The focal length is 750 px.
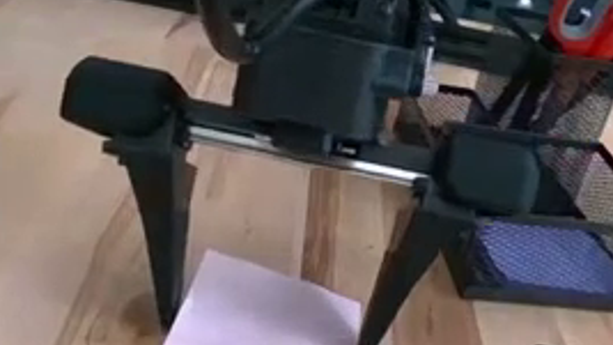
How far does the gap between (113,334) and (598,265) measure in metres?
0.249

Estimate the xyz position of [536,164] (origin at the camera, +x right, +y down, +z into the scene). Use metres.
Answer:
(0.087, -0.003, 0.278)

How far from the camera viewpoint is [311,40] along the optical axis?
0.252 meters

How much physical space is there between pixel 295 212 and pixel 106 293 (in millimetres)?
126

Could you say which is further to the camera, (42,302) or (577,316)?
(577,316)

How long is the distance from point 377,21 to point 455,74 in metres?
0.450

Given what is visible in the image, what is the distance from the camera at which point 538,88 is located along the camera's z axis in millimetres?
444

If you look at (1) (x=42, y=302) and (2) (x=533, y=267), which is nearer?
(1) (x=42, y=302)

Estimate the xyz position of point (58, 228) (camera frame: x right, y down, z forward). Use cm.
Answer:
(-12.0, 2.8, 36.8)

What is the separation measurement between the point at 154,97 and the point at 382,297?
0.116 metres

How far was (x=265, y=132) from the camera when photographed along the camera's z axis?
27.7 cm

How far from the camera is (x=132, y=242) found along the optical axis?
1.207ft

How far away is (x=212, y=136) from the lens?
0.947 feet

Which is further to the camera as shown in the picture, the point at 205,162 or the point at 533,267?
the point at 205,162

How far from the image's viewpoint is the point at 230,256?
37.2cm

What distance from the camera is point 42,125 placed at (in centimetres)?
46.3

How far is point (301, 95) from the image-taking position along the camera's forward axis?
0.255m
